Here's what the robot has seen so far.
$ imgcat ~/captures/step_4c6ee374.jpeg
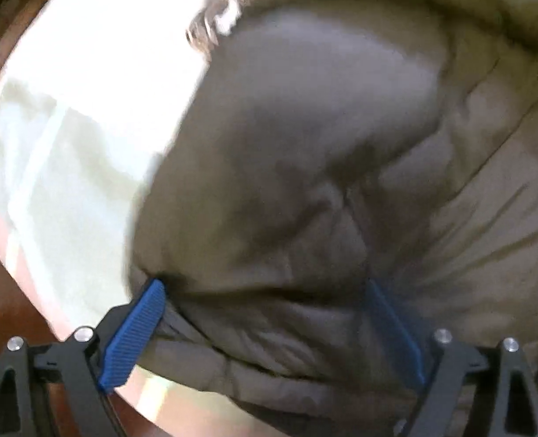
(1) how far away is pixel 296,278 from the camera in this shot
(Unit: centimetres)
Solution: 11.4cm
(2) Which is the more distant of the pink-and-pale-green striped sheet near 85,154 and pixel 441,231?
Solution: the pink-and-pale-green striped sheet near 85,154
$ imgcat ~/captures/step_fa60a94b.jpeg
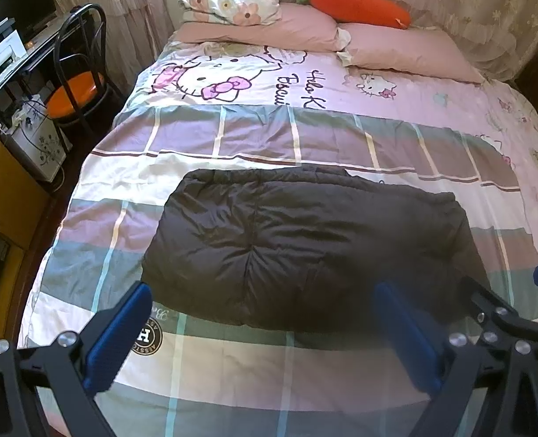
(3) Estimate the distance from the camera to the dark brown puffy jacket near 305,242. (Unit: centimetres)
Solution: 41.8cm
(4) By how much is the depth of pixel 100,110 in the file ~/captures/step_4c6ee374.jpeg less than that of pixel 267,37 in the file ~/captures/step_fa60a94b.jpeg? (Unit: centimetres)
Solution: 71.1cm
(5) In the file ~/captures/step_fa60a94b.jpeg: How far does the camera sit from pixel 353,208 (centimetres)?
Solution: 43.4cm
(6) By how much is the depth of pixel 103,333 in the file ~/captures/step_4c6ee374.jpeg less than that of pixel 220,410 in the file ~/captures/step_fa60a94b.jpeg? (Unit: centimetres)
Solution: 32.3cm
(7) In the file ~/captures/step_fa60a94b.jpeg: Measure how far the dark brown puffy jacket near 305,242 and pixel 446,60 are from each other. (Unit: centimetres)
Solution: 105.7cm
